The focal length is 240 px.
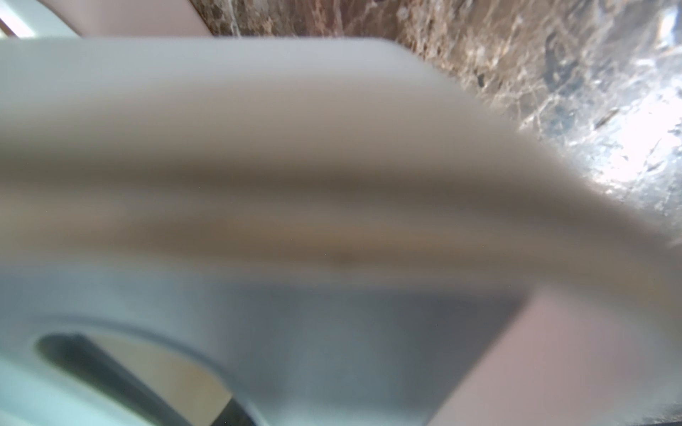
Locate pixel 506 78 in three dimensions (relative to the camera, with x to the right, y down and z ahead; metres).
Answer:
(0.073, -0.057, 0.103)

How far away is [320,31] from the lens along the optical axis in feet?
0.425

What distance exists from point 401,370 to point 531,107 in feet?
0.381

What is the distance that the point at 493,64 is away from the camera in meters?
0.102

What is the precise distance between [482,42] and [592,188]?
0.079 m

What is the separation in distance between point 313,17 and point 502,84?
9.9cm

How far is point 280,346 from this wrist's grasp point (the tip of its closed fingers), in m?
0.051

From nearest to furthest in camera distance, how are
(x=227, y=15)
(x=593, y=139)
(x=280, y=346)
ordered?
(x=280, y=346)
(x=593, y=139)
(x=227, y=15)

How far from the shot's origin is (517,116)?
109mm

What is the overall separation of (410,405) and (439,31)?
133 mm

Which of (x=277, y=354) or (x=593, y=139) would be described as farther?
(x=593, y=139)

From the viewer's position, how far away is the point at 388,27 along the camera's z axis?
0.372ft

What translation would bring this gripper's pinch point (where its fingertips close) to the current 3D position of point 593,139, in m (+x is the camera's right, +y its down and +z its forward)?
(0.108, -0.082, 0.006)

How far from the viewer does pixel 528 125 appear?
0.109 m

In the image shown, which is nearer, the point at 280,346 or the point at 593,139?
the point at 280,346

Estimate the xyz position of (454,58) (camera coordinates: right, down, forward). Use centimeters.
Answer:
(5.3, -6.8, 10.8)

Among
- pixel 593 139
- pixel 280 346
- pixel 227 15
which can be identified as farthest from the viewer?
pixel 227 15

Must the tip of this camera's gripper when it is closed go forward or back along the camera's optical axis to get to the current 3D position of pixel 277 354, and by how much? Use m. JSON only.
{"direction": "back", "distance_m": 0.042}

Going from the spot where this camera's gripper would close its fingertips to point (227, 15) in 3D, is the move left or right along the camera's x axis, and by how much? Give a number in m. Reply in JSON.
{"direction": "left", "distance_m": 0.072}

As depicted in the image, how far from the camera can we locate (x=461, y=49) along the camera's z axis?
0.344 feet

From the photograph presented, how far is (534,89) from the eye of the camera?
0.101 m

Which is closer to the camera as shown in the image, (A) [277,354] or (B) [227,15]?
(A) [277,354]

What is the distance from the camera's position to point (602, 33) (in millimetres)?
83

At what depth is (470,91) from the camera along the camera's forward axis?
4.43 inches

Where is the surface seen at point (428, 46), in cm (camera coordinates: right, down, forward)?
(4.2, -7.5, 11.0)

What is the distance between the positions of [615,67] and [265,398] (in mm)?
155

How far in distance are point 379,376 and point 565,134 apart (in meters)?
0.123
